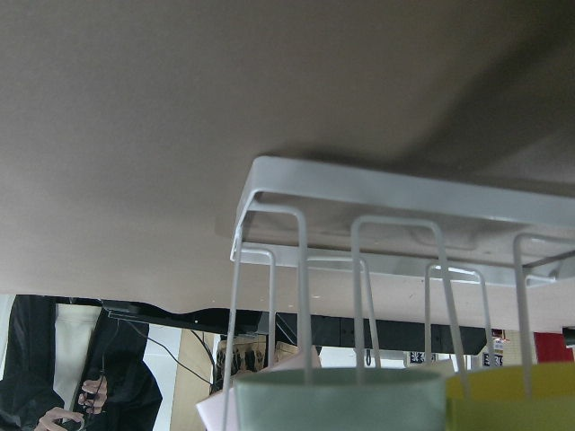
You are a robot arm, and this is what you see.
Looking at point <56, 356> and point <243, 152>, what sits nearer the lens is point <243, 152>.
The camera is separated from point <448, 340> by 721 millimetres.
The direct distance between point <56, 356> and point <389, 410> works out to 1462 millimetres.
As the crow flies, point <62, 174> to point <154, 262> is 176 millimetres.
From the viewpoint of this photo, point <389, 410> is 121 millimetres away.
Compared with point <62, 174>, point <154, 262> is farther from the lens by 166 millimetres.
The depth of point <69, 212> is 240 millimetres.
The direct distance between point <243, 152> and point <69, 212> works out to 136 millimetres.
